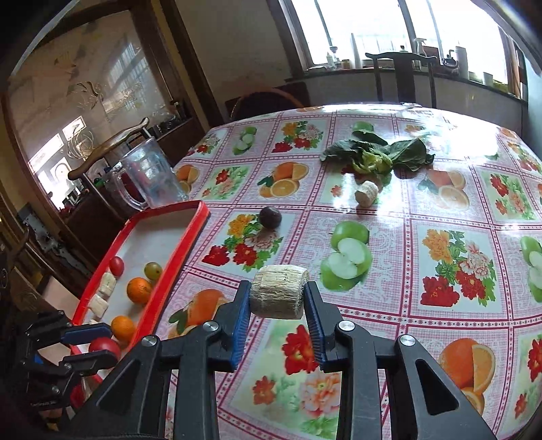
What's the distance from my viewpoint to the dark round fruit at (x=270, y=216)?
Depth: 24.7 centimeters.
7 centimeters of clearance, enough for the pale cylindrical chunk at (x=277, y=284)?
Yes.
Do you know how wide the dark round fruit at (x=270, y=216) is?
2.7 centimeters, roughly.
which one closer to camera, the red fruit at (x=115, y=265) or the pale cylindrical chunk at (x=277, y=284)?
The pale cylindrical chunk is the nearer one.
